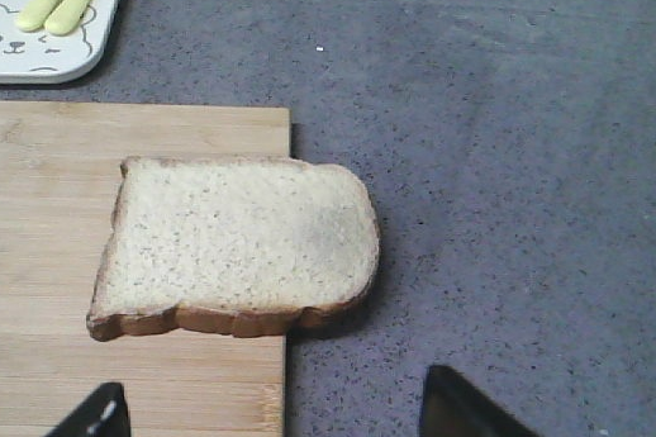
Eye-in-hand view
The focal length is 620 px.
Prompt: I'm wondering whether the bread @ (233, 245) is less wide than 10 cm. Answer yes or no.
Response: No.

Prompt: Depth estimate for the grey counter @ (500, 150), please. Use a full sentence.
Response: Along the camera's viewing axis, the grey counter @ (500, 150) is 40.0 cm out.

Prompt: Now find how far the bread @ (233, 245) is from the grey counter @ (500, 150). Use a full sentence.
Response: The vector from the grey counter @ (500, 150) to the bread @ (233, 245) has a length of 19.8 cm.

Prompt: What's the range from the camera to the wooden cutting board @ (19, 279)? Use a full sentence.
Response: Seen from the camera, the wooden cutting board @ (19, 279) lies at a depth of 32.1 cm.

